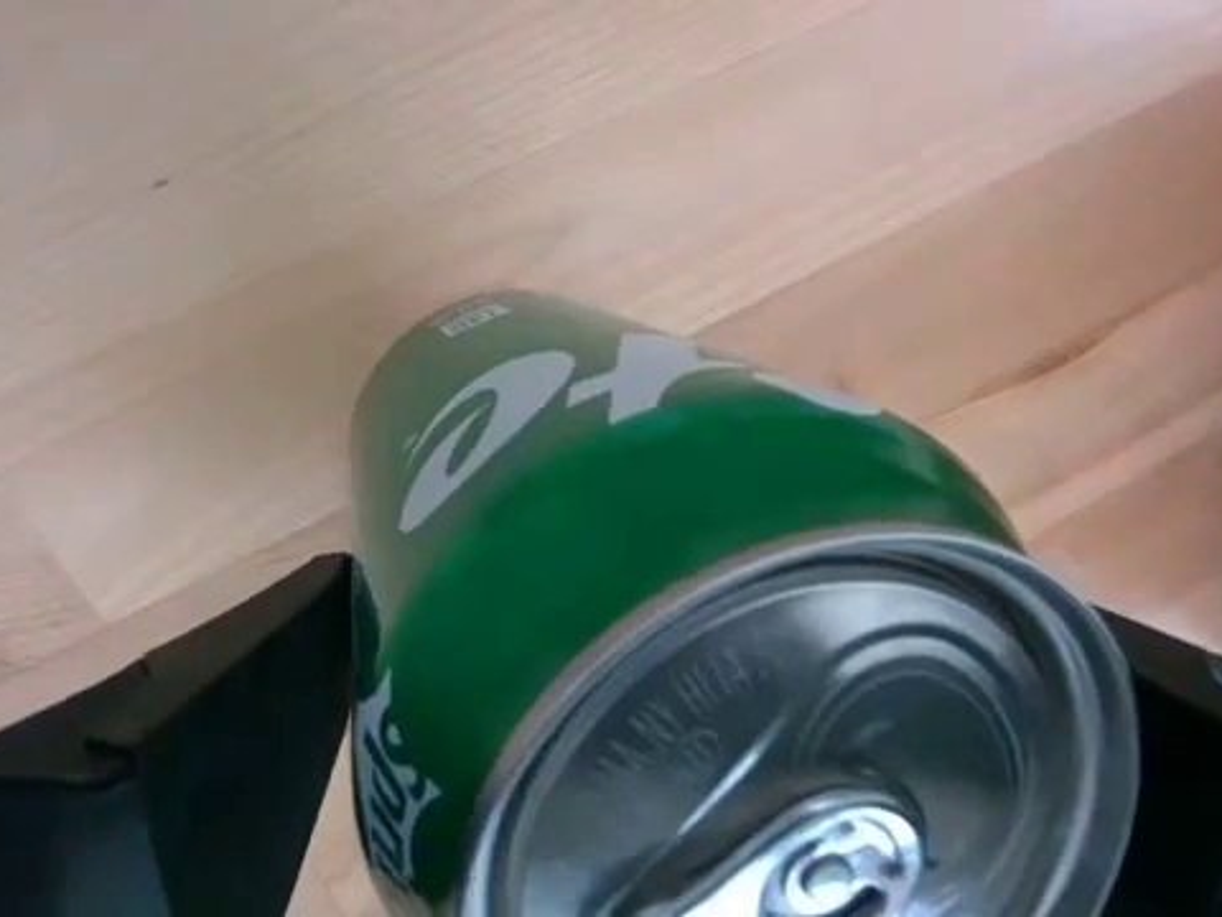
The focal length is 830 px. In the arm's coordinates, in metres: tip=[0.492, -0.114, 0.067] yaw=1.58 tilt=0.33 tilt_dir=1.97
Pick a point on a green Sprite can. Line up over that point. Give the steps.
Green Sprite can: pixel (683, 612)
Going straight down, the gripper lands at: (622, 600)
Offset right in the image ≈ -0.013 m (measured parallel to the ground, though from here the point appears right of the landing spot)
Offset up in the image ≈ 0.017 m
Image right, in the arm's axes = (cos(yaw), sin(yaw)) = (cos(1.58), sin(1.58)) = (-0.009, 1.000)
Image up, in the arm's axes = (-sin(yaw), cos(yaw)) = (-1.000, -0.009)
Move = offset right × image right + offset up × image up = -0.013 × (-0.009, 1.000) + 0.017 × (-1.000, -0.009) = (-0.017, -0.013) m
Goal = tip + move = (0.492, -0.114) + (-0.017, -0.013) = (0.475, -0.127) m
Length of the move = √((-0.017)² + (-0.013)²) = 0.021 m
Lined up to begin with (within 0.02 m)? 0.021 ≥ 0.02, so no
